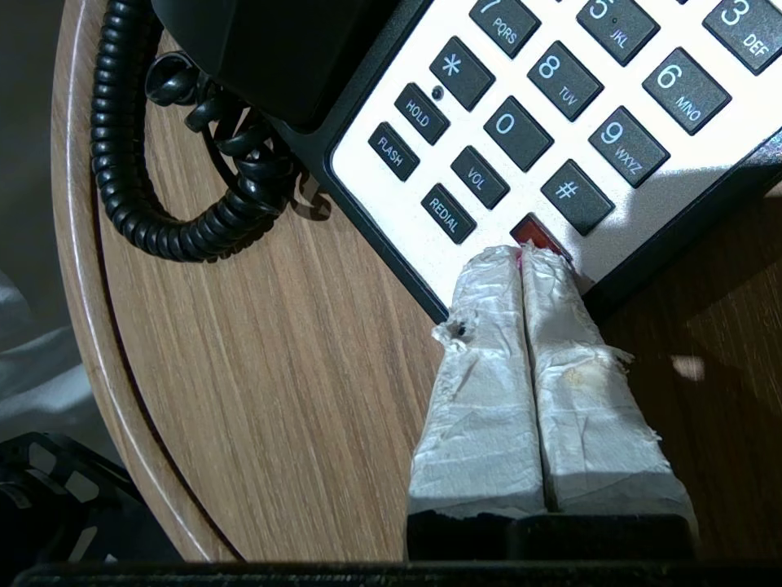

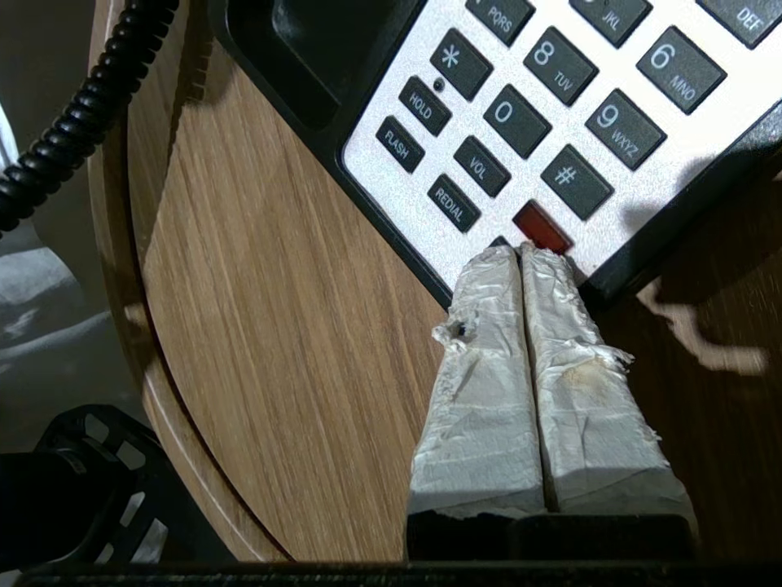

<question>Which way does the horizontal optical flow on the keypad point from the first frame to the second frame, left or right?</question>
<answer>Right.</answer>
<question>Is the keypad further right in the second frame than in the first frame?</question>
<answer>Yes.</answer>
